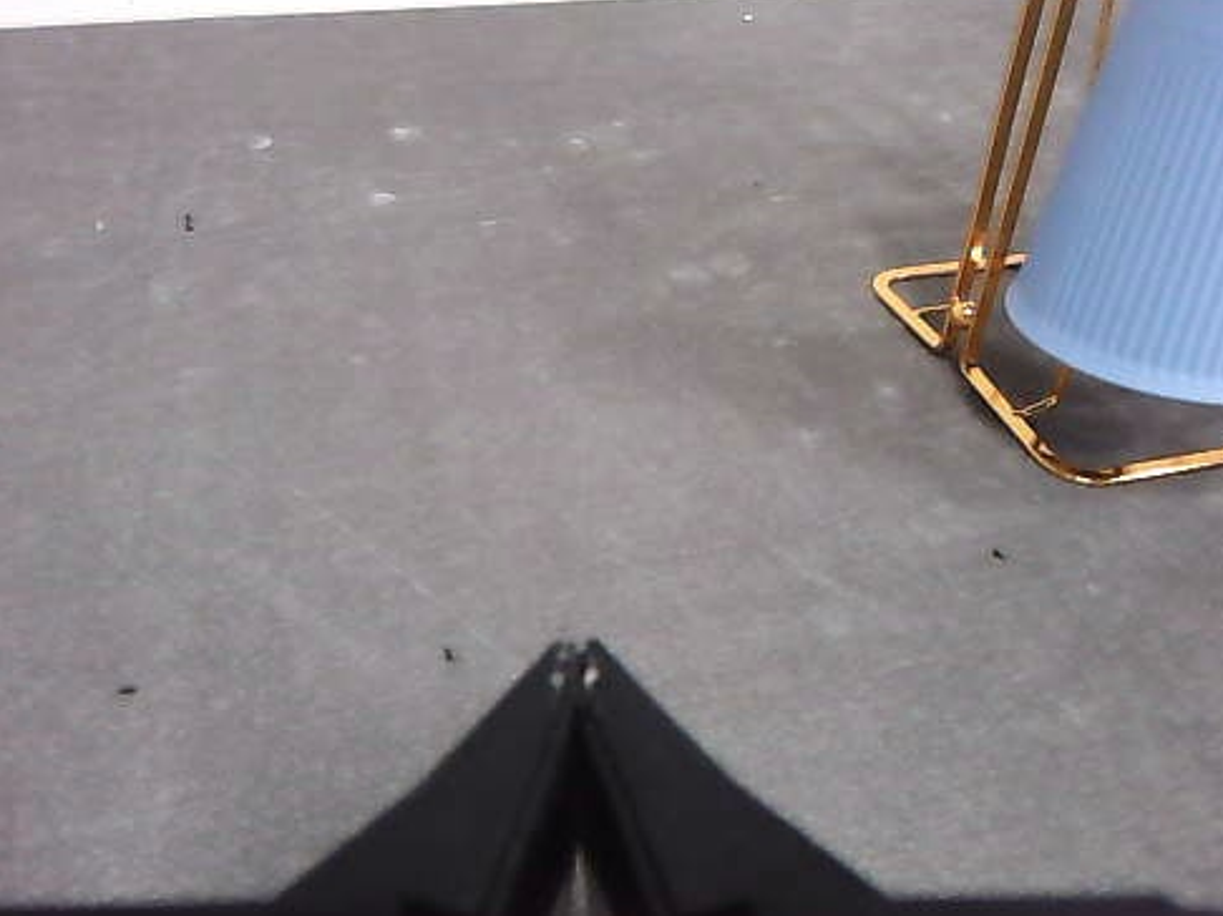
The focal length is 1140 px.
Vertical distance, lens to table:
203 mm
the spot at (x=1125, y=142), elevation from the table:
97 mm
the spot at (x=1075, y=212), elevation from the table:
76 mm
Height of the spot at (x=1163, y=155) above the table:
98 mm
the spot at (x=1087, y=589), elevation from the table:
0 mm
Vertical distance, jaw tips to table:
102 mm
